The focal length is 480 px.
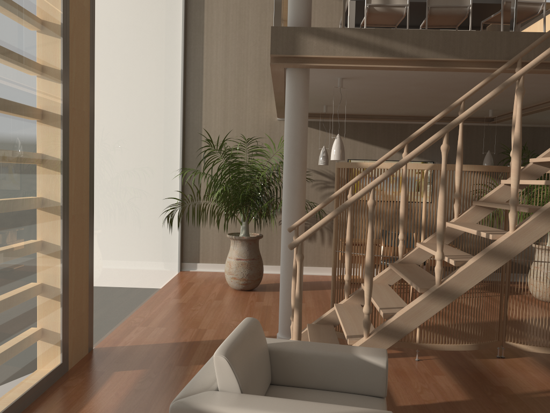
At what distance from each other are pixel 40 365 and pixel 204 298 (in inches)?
107

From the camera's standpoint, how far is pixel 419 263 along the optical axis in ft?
12.4

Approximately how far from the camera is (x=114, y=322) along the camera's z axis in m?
4.57

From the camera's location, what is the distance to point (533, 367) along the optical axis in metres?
3.90

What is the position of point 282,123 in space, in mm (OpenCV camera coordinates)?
(111, -1273, 7307)

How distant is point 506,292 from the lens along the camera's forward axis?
4.06 meters

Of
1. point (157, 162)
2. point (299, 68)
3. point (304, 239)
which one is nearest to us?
point (304, 239)

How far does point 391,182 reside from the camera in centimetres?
732

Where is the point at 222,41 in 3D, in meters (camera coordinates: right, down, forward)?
(-0.80, -2.51, 7.25)

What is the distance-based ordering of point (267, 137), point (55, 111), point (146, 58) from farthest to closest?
point (267, 137) → point (146, 58) → point (55, 111)

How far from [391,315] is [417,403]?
30.0 inches

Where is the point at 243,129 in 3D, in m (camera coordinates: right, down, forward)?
(-0.48, -1.18, 7.32)

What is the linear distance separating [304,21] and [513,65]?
5.67 ft

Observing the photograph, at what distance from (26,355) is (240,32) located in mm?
5649

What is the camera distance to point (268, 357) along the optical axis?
2.53 metres

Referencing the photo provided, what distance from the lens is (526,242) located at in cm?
281

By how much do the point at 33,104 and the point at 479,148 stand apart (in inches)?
248

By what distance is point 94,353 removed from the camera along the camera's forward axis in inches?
155

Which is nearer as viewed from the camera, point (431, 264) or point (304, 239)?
point (304, 239)

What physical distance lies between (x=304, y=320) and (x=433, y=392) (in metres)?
1.84

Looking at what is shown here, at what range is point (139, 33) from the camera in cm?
508

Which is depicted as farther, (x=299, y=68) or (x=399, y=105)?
(x=399, y=105)

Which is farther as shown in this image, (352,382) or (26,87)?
(26,87)
